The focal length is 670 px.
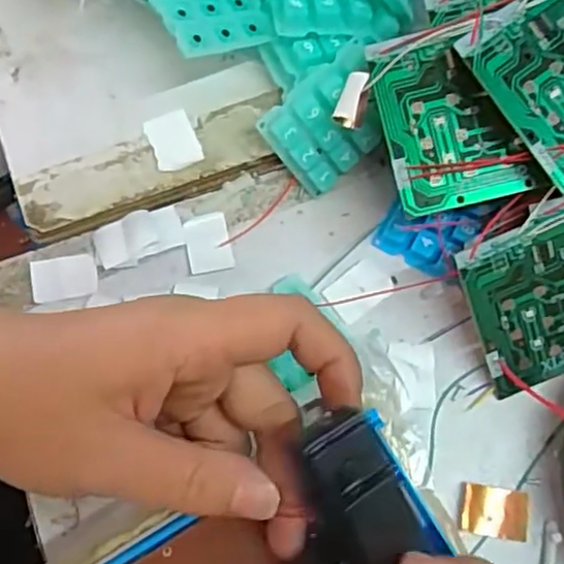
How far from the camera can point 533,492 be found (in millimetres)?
289

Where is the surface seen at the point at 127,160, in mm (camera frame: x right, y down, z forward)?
(-71, -56, 313)

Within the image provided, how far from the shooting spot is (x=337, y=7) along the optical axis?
0.979 feet

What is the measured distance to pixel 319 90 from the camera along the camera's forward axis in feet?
0.964

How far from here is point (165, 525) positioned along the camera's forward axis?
0.812ft

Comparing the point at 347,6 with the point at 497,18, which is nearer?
the point at 497,18

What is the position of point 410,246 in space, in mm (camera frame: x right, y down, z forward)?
(59, -16, 310)

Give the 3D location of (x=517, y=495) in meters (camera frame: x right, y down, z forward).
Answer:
(0.101, 0.092, 0.287)

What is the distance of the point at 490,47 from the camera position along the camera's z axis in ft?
0.846

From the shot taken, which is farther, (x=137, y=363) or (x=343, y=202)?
(x=343, y=202)

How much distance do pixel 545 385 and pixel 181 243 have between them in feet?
0.584

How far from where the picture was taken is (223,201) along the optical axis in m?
0.322

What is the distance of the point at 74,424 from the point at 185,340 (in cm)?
4.1

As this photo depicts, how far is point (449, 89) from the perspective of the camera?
276 mm

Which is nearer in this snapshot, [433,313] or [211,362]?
[211,362]

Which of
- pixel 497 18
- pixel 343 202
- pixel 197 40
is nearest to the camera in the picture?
pixel 497 18

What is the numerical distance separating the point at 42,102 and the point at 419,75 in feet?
0.580

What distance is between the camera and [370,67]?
0.280m

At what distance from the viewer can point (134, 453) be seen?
0.202m

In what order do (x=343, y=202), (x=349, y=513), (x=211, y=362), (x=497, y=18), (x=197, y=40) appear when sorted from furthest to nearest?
1. (x=343, y=202)
2. (x=197, y=40)
3. (x=497, y=18)
4. (x=211, y=362)
5. (x=349, y=513)

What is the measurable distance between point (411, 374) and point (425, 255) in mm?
55

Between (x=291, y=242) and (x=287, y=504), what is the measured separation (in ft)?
0.434

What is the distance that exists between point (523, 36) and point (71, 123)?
202mm
